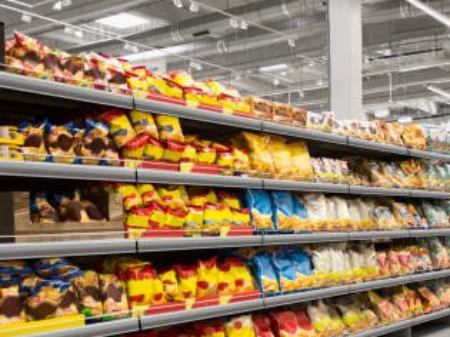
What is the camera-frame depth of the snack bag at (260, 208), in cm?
441.0
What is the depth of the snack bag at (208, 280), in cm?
394.7
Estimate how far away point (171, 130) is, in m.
3.750
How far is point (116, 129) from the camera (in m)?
3.506
